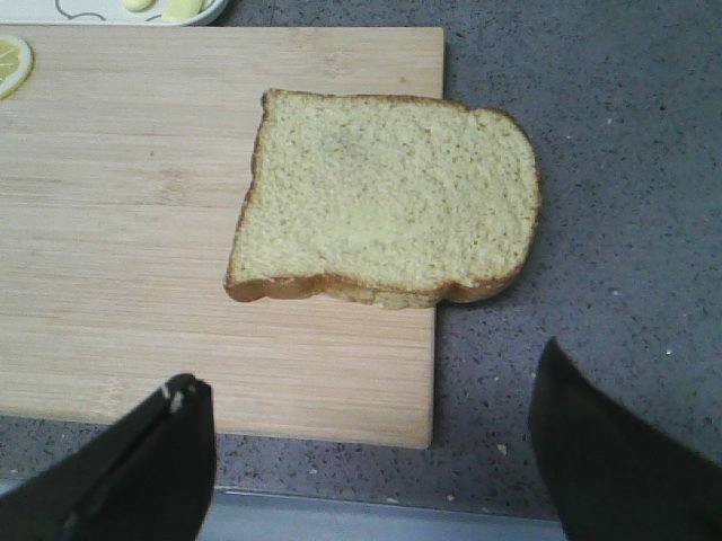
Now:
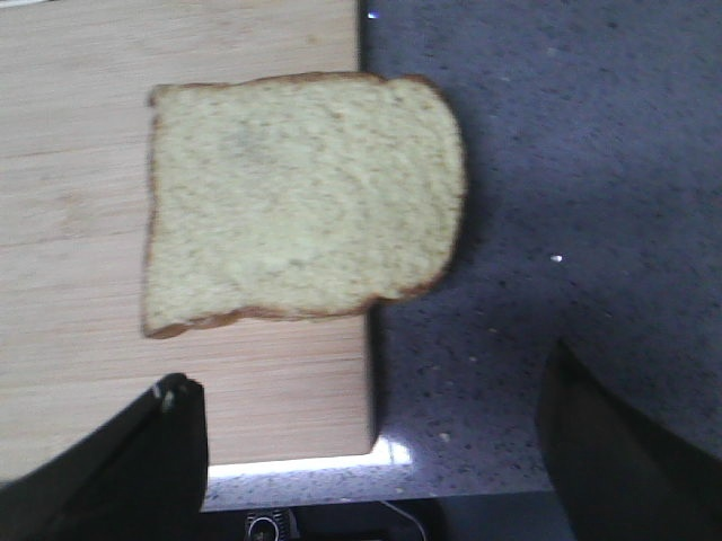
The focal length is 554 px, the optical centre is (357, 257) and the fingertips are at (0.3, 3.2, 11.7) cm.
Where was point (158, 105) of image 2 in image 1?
[269, 103]
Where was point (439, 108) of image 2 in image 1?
[516, 136]
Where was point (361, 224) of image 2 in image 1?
[442, 219]
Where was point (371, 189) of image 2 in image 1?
[454, 191]
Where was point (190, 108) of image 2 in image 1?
[296, 110]
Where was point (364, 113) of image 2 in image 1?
[450, 131]
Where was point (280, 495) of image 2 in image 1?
[323, 484]
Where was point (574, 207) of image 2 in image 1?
[633, 250]
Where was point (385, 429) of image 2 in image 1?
[440, 432]
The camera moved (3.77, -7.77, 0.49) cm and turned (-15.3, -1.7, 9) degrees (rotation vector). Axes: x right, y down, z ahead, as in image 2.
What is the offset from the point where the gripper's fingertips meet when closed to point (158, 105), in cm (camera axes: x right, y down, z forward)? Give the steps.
Match in image 1: (269, 103)
Lens distortion: small
With the camera's turn undone = (269, 103) rotated by (15.3, 1.7, -9) degrees = (238, -54)
Shift in y = -54 - 105 = -159 px
Pixels from centre = -54 - 257 = -311 px
Depth = (focal length · move down - pixels from centre · move ahead) / shift = (554 · (-7.77) - (-311) · 0.49) / (-159) = (-4304.58 - (-152.39)) / (-159) = -4152.19 / (-159) = 26.1 cm
Right of the camera = (x - centre x) · depth / focal length = (158 - 357) · 26.1 / 554 = -9.4 cm
Down from the camera = (y - centre y) · depth / focal length = (105 - 257) · 26.1 / 554 = -7.2 cm
Offset = (right, down, depth) - fingertips = (-9.4, -7.2, 26.1) - (0.3, 3.2, 11.7) = (-9.7, -10.4, 14.4) cm
Between the fingers? no
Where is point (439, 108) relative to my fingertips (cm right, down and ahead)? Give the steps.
Match in image 1: (516, 136)
Lens distortion: small
With the camera's turn undone = (516, 136) rotated by (15.3, 1.7, -9) degrees = (517, -63)
Shift in y = -63 - 108 = -171 px
Pixels from centre = -63 - 257 = -320 px
Depth = (focal length · move down - pixels from centre · move ahead) / shift = (554 · (-7.77) - (-320) · 0.49) / (-171) = (-4304.58 - (-156.8)) / (-171) = -4147.78 / (-171) = 24.3 cm
Right of the camera = (x - centre x) · depth / focal length = (439 - 357) · 24.3 / 554 = 3.6 cm
Down from the camera = (y - centre y) · depth / focal length = (108 - 257) · 24.3 / 554 = -6.5 cm
Offset = (right, down, depth) - fingertips = (3.6, -6.5, 24.3) - (0.3, 3.2, 11.7) = (3.3, -9.7, 12.6) cm
Between the fingers? no
